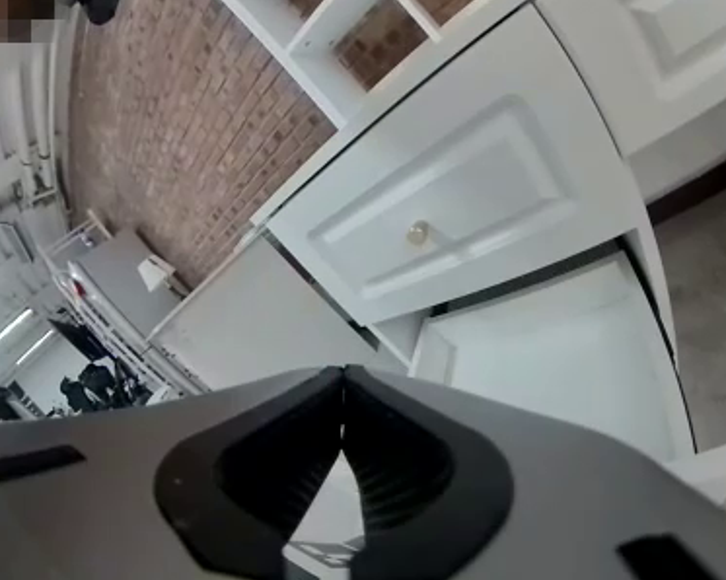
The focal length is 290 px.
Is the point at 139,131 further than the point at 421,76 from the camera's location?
Yes

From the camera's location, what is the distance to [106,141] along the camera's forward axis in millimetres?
1392

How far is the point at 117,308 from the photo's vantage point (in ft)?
5.480

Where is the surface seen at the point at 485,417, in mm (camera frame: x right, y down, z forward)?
(33, 35, 77)

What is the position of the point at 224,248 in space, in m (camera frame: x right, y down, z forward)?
(-0.827, -0.228, 1.635)

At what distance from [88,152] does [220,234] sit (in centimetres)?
147.1

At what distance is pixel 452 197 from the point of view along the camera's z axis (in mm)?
261

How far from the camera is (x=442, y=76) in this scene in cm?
18.6

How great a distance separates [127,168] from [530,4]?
2.238 metres

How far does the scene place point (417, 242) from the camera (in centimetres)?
28.6

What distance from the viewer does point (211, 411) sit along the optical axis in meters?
0.073

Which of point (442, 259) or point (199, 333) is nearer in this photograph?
point (442, 259)

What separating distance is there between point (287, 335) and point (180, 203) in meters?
1.124

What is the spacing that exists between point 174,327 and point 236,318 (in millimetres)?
209

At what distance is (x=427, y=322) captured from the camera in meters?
0.519

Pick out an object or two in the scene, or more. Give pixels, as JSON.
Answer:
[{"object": "open drawer", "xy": [545, 357]}]

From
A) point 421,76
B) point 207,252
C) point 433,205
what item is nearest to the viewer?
point 421,76

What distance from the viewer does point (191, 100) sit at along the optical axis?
3.232 feet
